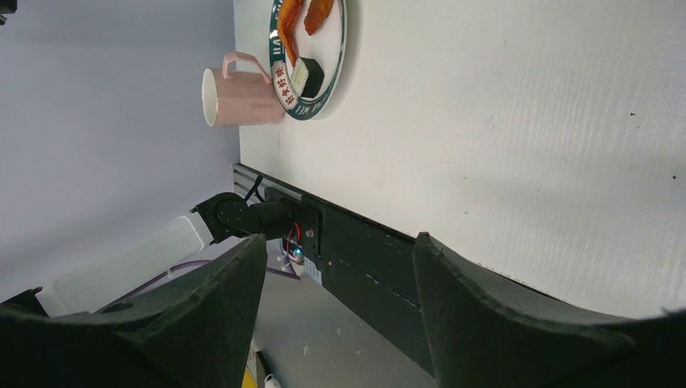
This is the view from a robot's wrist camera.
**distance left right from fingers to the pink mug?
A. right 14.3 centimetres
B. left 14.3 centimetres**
B. left 14.3 centimetres

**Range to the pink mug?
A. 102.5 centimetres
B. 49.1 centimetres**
B. 49.1 centimetres

